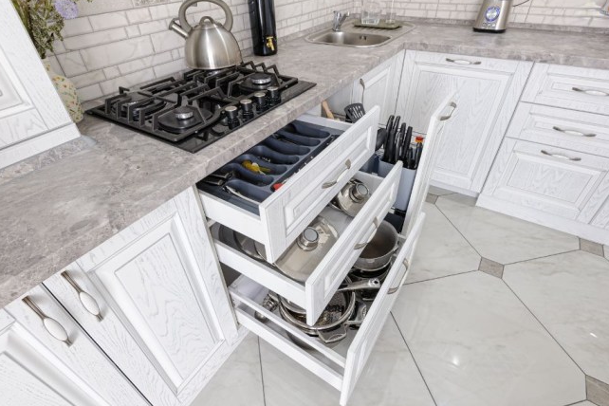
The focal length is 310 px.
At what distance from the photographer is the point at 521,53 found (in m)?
1.43

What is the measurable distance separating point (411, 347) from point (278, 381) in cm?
54

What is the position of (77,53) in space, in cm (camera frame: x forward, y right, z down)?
(98, -72, -47)

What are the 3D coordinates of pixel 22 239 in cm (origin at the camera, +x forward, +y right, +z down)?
(53, -48, 6)

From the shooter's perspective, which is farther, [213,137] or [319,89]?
[319,89]

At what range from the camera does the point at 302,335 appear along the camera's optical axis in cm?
96

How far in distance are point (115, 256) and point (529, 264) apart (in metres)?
1.80

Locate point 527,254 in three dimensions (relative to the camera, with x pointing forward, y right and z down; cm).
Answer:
(164, 116, 27)

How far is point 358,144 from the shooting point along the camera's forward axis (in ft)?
3.29

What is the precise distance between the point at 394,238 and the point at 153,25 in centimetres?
125

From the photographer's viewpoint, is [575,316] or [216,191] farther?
[575,316]

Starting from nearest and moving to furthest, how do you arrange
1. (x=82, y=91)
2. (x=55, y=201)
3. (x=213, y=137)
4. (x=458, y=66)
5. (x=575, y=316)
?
(x=55, y=201) → (x=213, y=137) → (x=82, y=91) → (x=575, y=316) → (x=458, y=66)

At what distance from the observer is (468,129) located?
1.75m

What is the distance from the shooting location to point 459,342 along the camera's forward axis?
128 cm

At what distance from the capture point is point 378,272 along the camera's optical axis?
1222mm

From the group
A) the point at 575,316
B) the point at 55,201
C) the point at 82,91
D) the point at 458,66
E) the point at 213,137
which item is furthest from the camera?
the point at 458,66

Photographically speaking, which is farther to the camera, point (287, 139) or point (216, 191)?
point (287, 139)

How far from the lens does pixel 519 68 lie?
58.0 inches

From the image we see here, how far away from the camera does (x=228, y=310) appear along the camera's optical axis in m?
1.06

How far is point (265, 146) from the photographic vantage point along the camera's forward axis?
3.36 feet

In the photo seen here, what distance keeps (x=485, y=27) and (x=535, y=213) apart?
3.55ft

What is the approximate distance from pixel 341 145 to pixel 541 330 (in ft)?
3.91

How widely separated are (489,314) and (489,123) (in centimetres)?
97
